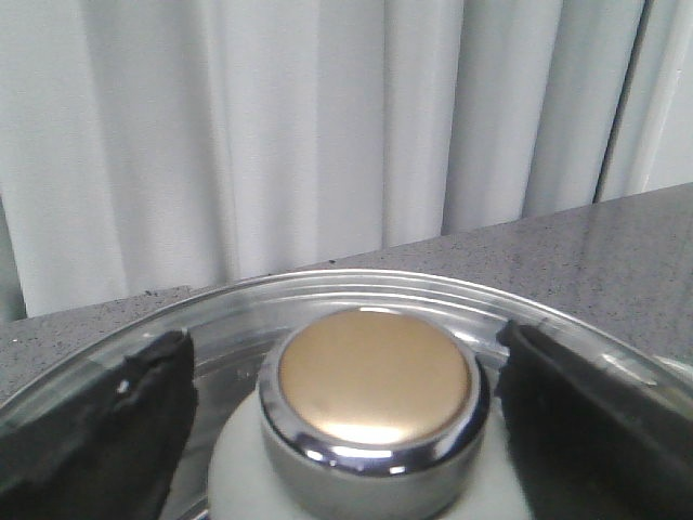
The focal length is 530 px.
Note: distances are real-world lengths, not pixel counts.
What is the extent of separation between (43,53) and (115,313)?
205mm

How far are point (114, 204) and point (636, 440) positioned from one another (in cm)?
41.7

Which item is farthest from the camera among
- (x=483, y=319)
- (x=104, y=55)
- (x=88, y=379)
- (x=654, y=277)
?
(x=654, y=277)

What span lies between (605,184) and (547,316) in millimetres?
522

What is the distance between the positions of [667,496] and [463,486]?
4.1 cm

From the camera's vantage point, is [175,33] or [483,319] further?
[175,33]

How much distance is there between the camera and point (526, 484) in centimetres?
9.1

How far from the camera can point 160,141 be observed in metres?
0.421

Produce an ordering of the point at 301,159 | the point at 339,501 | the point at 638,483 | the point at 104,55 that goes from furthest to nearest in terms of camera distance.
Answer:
1. the point at 301,159
2. the point at 104,55
3. the point at 339,501
4. the point at 638,483

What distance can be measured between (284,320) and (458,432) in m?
0.146

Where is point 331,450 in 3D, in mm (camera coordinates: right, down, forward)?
(-2, 34, 85)

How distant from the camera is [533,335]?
0.095 m

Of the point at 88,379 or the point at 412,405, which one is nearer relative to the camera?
the point at 412,405

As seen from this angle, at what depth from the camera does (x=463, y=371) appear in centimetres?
10.1

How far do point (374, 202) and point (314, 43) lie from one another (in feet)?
0.538

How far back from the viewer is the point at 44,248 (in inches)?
16.60

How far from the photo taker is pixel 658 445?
0.065 metres

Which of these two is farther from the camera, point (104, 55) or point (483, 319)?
point (104, 55)

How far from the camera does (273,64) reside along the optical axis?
41.7 centimetres

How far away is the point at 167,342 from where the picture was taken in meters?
0.094

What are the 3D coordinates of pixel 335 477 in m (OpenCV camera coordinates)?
(-0.002, 0.038, 0.085)

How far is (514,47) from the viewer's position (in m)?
0.531

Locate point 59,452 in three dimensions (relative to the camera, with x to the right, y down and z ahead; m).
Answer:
(-0.034, 0.025, 0.063)
